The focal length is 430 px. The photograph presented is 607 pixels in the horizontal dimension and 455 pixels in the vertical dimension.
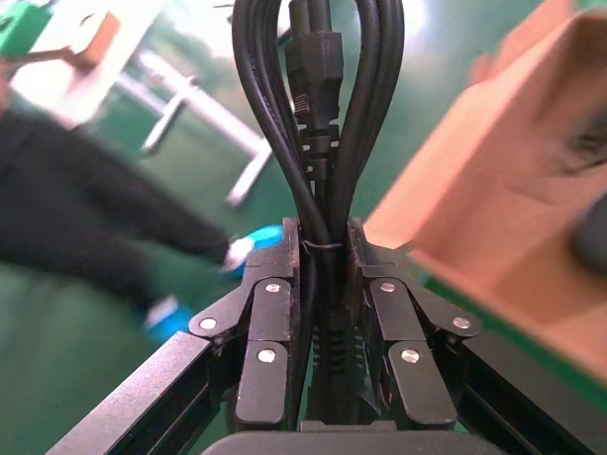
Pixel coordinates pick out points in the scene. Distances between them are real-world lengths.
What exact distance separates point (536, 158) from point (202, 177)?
1855mm

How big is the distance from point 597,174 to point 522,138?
0.229ft

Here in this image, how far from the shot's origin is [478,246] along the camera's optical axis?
38.2 centimetres

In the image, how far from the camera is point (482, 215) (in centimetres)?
39.1

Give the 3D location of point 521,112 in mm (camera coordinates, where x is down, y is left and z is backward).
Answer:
(-100, -188, -374)

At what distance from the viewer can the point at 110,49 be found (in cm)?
133.5

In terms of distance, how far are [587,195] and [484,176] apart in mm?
80

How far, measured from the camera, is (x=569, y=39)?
0.365 metres

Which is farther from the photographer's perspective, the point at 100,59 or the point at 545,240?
the point at 100,59

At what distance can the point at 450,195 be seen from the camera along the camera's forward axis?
14.16 inches

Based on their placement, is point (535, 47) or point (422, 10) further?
point (422, 10)

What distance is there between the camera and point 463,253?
0.387 meters

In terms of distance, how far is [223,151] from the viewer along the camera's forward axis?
206.6 cm

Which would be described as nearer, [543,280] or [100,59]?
[543,280]

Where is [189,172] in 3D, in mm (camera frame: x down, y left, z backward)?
(-278, 576, -2170)

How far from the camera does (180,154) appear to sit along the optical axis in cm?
227.7

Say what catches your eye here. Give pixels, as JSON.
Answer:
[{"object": "power cord", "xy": [318, 117]}]

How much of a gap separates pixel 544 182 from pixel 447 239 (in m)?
0.093
